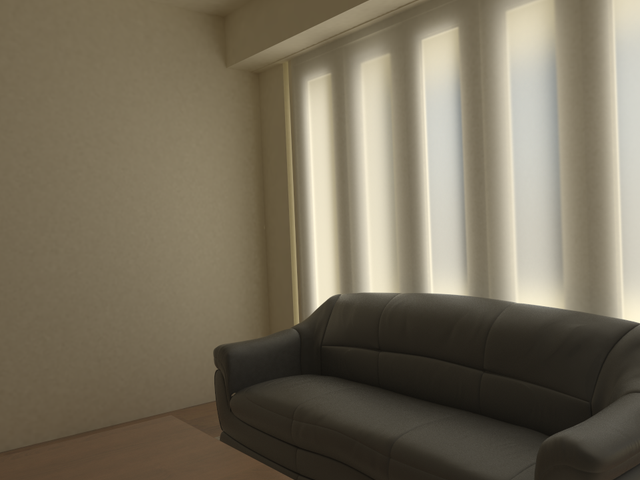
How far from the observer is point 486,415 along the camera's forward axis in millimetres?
2692

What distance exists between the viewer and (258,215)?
4.84 metres

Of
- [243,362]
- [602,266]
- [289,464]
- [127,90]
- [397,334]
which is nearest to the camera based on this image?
[602,266]

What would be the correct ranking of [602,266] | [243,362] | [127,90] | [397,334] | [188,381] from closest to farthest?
[602,266] < [397,334] < [243,362] < [127,90] < [188,381]

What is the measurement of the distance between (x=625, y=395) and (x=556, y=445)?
0.50 meters

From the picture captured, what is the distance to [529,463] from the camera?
2.09 metres

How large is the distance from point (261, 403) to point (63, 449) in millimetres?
1044

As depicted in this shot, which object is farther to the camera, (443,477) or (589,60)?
(589,60)

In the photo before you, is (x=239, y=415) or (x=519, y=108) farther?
(x=239, y=415)

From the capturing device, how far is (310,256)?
4.38 meters

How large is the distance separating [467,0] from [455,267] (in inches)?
57.4

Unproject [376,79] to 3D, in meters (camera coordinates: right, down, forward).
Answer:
(0.36, -1.02, 3.77)

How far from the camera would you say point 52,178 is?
151 inches

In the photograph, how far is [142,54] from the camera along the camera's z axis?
4232mm

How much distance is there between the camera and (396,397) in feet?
9.53

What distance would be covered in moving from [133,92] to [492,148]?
254 cm

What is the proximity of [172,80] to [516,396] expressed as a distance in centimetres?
325

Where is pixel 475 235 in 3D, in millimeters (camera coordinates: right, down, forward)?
(849, -25, 3230)

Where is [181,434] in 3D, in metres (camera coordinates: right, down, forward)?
(-0.57, 0.80, 2.43)

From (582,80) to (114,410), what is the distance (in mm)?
3527

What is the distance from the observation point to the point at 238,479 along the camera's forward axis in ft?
6.46

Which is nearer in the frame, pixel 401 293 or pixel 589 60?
pixel 589 60

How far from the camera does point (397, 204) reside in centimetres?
368
